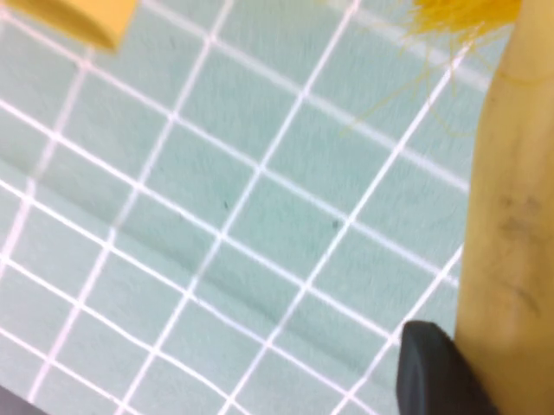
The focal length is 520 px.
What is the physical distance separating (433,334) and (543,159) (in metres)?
0.04

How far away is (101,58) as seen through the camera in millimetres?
244

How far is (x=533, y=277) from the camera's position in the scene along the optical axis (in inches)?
3.43

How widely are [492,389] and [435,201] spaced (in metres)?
0.14

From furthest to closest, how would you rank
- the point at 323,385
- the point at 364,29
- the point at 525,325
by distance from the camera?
the point at 323,385, the point at 364,29, the point at 525,325

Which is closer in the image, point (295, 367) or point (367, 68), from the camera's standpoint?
point (367, 68)

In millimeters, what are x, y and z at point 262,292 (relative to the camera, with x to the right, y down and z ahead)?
(-6, 36, 256)

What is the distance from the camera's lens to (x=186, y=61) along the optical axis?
23.7 centimetres

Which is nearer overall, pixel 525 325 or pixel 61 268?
pixel 525 325

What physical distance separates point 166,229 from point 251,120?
0.226ft

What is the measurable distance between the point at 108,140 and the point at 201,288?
0.09 m

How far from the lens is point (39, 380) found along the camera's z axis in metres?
0.30

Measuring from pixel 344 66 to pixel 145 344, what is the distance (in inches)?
6.77

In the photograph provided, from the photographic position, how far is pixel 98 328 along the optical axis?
0.921ft

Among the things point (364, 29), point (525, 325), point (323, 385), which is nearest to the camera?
point (525, 325)

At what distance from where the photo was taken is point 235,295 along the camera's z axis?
0.26 metres

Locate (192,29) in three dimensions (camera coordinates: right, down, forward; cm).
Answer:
(-3.7, -8.4, 23.3)

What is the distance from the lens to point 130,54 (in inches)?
9.50

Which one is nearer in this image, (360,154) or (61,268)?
(360,154)

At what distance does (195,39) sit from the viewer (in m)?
0.23

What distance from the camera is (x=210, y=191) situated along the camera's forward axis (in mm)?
248

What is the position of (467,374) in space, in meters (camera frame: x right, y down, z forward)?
(0.033, 0.027, 0.091)

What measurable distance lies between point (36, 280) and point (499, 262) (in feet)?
0.83
